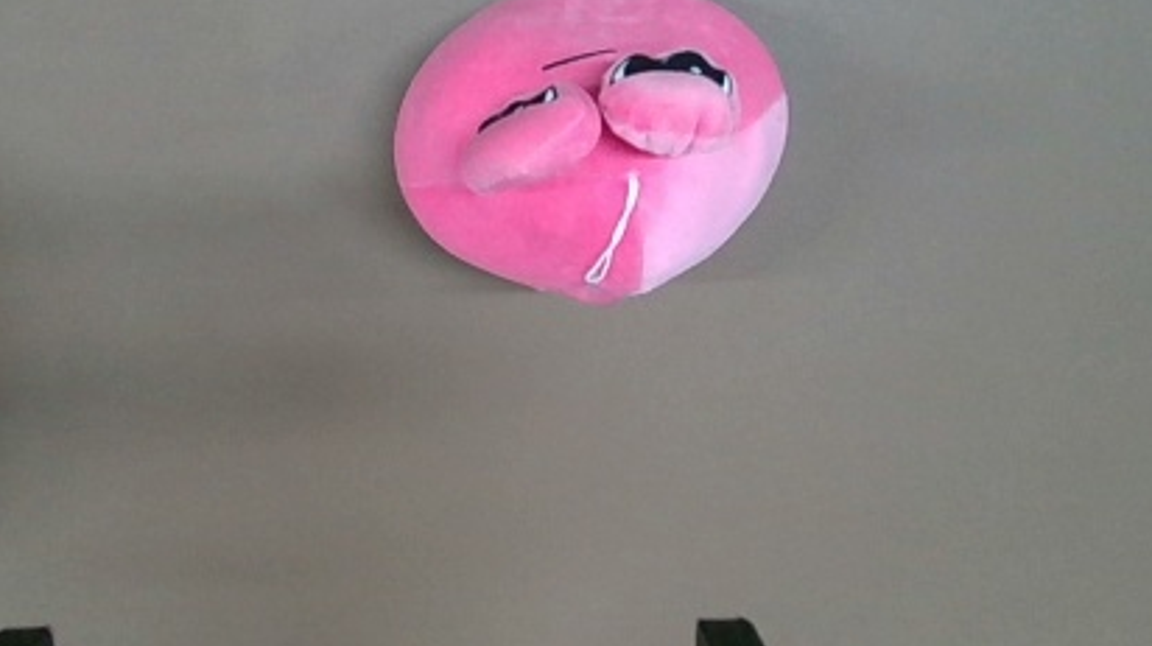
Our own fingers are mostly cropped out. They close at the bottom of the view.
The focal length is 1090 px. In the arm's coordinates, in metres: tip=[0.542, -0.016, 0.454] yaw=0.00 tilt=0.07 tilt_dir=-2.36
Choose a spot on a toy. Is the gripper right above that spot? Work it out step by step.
Toy: pixel (599, 132)
Going straight down, the gripper lands at: (457, 248)
Error right in the image ~ 0.060 m
Error up in the image ~ 0.060 m
Image right, in the arm's axes = (cos(yaw), sin(yaw)) = (cos(0.00), sin(0.00)) = (1.000, 0.000)
Image up, in the arm's axes = (-sin(yaw), cos(yaw)) = (0.000, 1.000)
Move = error right * image right + error up * image up = 0.060 * (1.000, 0.000) + 0.060 * (0.000, 1.000) = (0.060, 0.060) m
Target = tip + move = (0.542, -0.016) + (0.060, 0.060) = (0.602, 0.044) m
Length of the move = sqrt(0.060**2 + 0.060**2) = 0.085 m
Lined up (within 0.02 m)? 0.085 >= 0.02, so no
